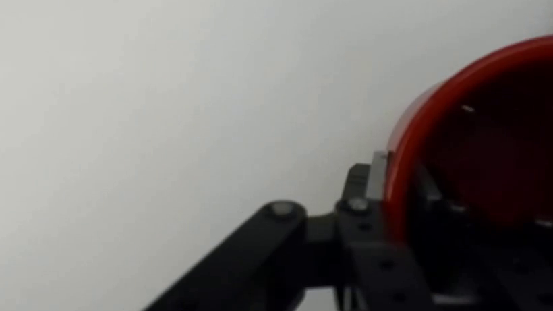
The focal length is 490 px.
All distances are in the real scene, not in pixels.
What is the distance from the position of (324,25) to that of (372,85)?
39 millimetres

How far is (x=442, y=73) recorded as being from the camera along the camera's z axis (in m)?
0.24

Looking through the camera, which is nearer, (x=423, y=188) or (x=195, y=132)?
(x=423, y=188)

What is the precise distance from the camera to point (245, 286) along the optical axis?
0.327 ft

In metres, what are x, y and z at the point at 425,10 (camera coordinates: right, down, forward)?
(0.073, -0.071, 0.236)

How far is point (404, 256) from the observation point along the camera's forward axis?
100mm

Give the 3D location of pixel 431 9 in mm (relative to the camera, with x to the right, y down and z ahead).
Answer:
(75, -71, 235)

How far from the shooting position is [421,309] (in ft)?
0.28

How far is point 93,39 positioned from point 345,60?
0.450 ft

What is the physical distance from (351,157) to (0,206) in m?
0.21

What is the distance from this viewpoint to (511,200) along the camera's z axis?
0.22 m

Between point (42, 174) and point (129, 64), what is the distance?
0.08 meters

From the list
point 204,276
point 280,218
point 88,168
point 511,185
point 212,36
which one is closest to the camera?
point 204,276

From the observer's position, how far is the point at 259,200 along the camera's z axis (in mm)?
268

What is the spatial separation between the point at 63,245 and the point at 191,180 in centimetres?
8.9

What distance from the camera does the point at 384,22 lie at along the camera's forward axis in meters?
0.24

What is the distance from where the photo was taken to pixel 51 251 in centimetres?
29.7

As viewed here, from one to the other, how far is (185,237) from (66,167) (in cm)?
7.9

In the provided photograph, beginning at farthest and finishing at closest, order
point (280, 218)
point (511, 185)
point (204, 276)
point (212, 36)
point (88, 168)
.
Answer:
point (88, 168)
point (212, 36)
point (511, 185)
point (280, 218)
point (204, 276)

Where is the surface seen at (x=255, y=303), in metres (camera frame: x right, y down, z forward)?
(-0.004, 0.031, 0.106)

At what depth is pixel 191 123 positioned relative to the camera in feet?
0.88

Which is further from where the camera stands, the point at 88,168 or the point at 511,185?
the point at 88,168

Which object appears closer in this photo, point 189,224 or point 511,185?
point 511,185
